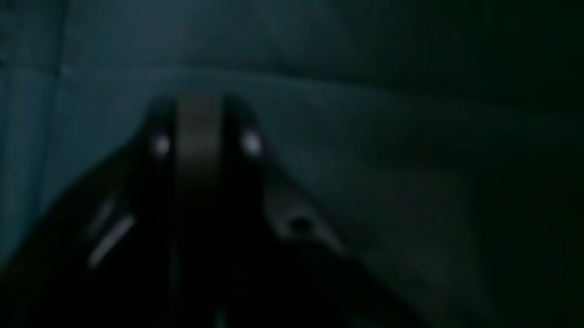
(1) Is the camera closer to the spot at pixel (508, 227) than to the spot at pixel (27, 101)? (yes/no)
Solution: no
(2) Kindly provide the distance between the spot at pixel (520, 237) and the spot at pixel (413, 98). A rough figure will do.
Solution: 71 mm
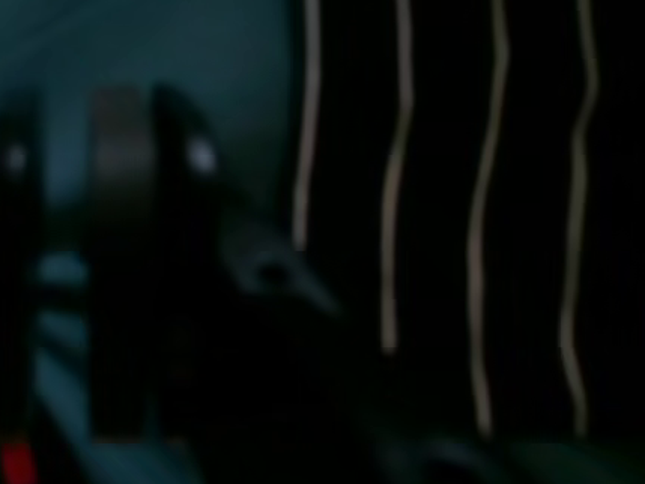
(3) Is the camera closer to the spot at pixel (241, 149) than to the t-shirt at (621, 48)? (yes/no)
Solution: yes
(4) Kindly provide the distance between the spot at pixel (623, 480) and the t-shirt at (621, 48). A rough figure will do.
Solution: 122 mm
